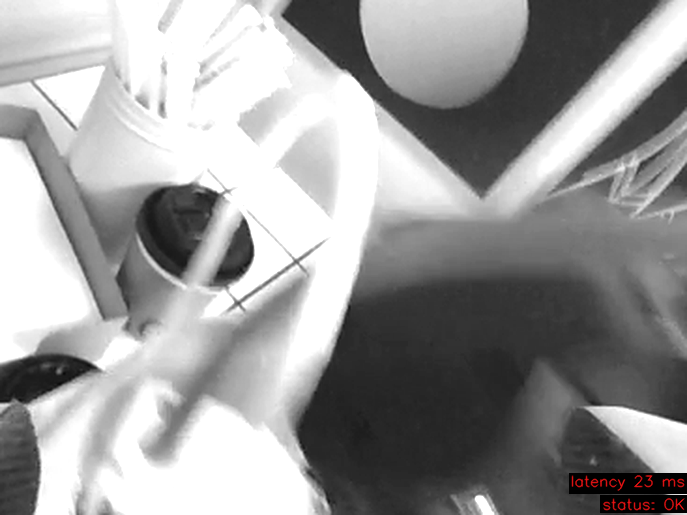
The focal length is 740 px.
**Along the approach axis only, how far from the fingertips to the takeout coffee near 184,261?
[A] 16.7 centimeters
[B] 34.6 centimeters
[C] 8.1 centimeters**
B

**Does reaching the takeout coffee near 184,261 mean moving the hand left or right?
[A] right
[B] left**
B

